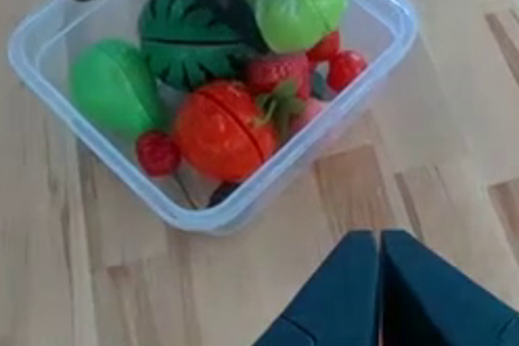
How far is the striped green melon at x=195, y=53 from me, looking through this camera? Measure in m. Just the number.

0.366

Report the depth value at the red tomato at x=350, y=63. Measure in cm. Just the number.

38.5

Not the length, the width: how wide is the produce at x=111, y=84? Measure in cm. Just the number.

4.4

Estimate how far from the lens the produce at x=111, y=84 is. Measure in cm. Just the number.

37.6

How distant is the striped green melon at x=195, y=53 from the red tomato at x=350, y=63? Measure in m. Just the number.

0.086

